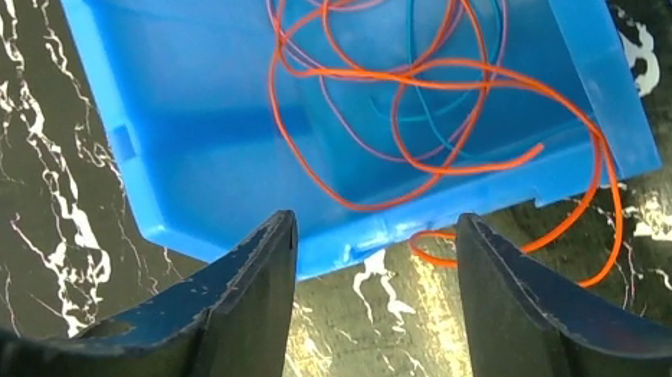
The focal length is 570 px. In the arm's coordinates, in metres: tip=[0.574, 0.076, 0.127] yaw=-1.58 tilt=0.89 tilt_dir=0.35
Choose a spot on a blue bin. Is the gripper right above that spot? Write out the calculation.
Blue bin: at (176, 46)
Where the gripper would land: (439, 200)
Gap right in the image: about -0.094 m
Gap up in the image: about 0.056 m
Image right, in the arm's axes = (cos(yaw), sin(yaw)) = (cos(-1.58), sin(-1.58)) = (-0.009, -1.000)
Image up, in the arm's axes = (-sin(yaw), cos(yaw)) = (1.000, -0.009)
Move = gap right * image right + gap up * image up = -0.094 * (-0.009, -1.000) + 0.056 * (1.000, -0.009) = (0.057, 0.093) m
New position = tip + move = (0.574, 0.076) + (0.057, 0.093) = (0.631, 0.169) m
Distance to move = sqrt(0.057^2 + 0.093^2) = 0.109 m
Lined up (within 0.02 m)? 0.109 >= 0.02, so no
